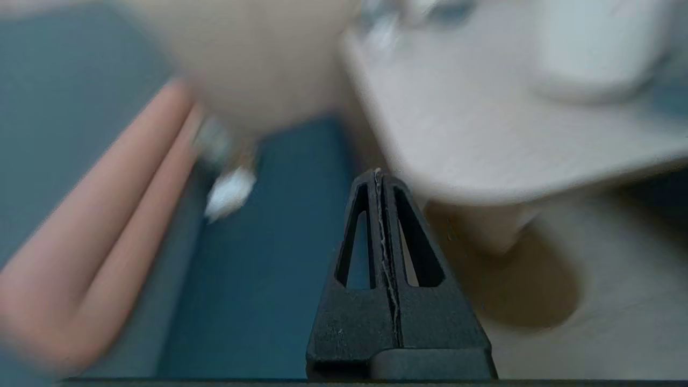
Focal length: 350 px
From where the camera sits, does the point at (37,296) lie nearer than the point at (353,116)?
yes
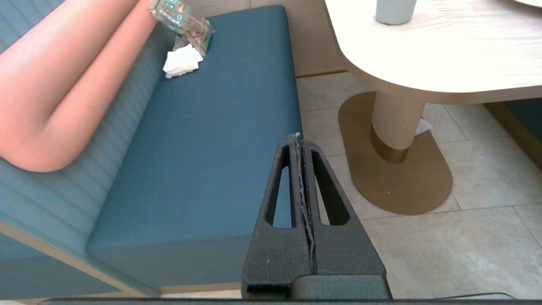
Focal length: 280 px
From where the camera sits, does the point at (144,90) lie nearer than the point at (423,56)?
no
